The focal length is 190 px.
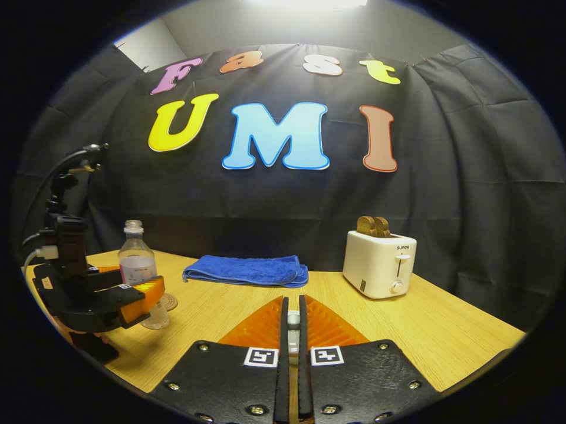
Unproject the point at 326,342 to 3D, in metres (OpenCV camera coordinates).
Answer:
(0.022, 0.077, 0.073)

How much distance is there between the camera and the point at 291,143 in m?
0.584

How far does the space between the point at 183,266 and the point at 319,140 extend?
26.04 inches

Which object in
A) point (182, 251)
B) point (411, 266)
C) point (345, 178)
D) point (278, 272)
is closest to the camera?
point (411, 266)

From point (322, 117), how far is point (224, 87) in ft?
1.512

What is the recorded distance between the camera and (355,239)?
476 mm

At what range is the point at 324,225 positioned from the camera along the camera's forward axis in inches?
23.15

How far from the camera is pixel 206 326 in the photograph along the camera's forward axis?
0.825ft

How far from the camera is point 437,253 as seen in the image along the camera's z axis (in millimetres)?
502

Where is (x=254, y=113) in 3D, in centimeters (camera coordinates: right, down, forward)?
(-10.7, -40.6, 59.3)

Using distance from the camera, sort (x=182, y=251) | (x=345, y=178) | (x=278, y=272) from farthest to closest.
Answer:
(x=182, y=251) → (x=345, y=178) → (x=278, y=272)

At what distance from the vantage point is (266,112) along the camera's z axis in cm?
59.3

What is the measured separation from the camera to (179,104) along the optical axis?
0.604m

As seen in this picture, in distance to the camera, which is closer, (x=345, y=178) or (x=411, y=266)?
(x=411, y=266)

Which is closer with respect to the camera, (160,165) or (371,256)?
(371,256)

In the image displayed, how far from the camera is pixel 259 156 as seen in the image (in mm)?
585

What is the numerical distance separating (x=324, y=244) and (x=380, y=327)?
367mm

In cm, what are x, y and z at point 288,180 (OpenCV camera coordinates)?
(1.7, -11.3, 58.5)

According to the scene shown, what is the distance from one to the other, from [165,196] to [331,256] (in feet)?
2.110

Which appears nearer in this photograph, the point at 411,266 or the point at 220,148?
the point at 411,266

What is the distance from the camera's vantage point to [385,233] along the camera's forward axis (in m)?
0.418

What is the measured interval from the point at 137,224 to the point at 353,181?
0.591 metres

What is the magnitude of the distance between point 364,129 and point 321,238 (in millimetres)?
471
